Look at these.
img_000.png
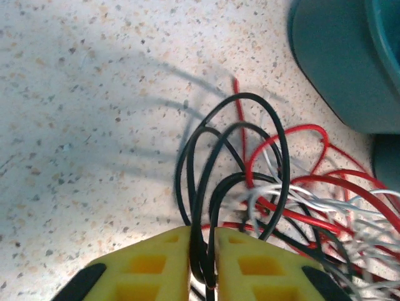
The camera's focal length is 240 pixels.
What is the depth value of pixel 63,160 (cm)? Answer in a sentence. It's about 11.3 centimeters away.
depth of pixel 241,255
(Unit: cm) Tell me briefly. Depth: 6.9 centimeters.
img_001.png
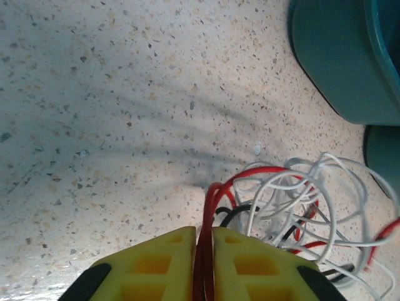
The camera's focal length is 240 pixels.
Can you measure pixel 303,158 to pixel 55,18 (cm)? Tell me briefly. ~20.1 centimeters
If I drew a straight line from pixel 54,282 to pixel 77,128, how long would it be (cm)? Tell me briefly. approx 7.4 centimeters
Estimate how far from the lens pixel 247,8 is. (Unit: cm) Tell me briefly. Around 17.2 centimeters.
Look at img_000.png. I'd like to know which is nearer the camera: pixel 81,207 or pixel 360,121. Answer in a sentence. It's pixel 81,207.
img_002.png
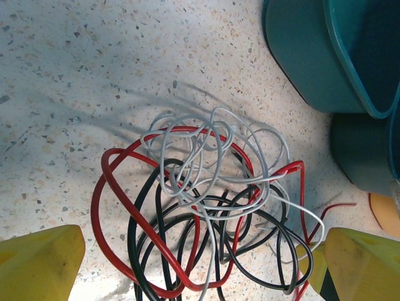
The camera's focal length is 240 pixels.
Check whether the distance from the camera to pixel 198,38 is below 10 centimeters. No
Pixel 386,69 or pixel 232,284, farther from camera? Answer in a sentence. It's pixel 386,69.
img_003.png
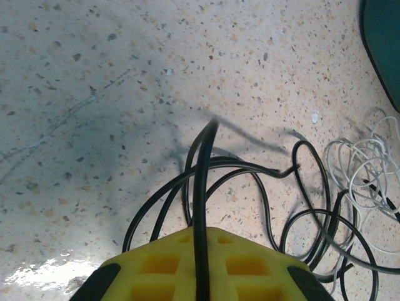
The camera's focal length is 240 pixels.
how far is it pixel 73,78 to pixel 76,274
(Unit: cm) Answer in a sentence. I get 9.2 centimeters.
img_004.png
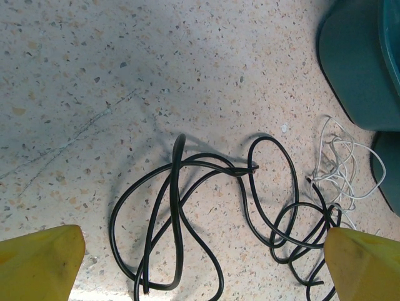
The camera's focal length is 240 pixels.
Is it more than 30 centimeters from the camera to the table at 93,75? No
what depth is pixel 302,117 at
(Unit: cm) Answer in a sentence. That's 23.9 centimeters.
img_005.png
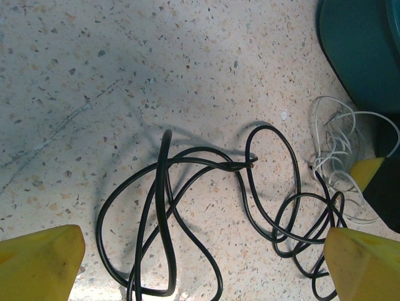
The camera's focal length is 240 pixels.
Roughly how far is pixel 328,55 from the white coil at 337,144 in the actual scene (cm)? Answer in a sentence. They're about 9.0 centimeters apart.
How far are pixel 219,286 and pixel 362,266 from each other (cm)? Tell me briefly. About 9.8 centimeters apart.
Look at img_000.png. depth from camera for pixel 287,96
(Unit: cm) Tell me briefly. Looks like 19.1 centimeters.
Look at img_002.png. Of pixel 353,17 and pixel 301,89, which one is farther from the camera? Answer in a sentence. That would be pixel 353,17.
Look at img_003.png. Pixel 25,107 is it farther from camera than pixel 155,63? No
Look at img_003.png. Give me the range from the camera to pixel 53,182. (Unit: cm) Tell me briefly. 10.8 centimeters.
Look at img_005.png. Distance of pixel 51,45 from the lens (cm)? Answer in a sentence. I'd say 12.2 centimeters.
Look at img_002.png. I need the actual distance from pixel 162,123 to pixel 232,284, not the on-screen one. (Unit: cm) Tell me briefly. approx 15.1 centimeters
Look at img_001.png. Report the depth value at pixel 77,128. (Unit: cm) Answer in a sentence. It's roughly 11.8 centimeters from the lens.
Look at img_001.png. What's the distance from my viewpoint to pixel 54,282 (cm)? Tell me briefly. About 11.5 centimeters from the camera.
